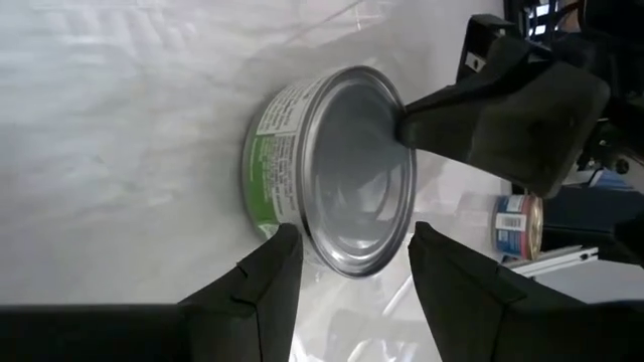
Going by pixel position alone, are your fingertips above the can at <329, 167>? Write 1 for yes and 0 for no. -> 0.
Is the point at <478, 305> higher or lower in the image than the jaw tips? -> The point at <478, 305> is lower in the image.
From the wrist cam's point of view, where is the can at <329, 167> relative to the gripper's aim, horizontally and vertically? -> Shift it 0.8 cm to the left and 2.1 cm up.
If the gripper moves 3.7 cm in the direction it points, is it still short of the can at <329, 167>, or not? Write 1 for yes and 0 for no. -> 0
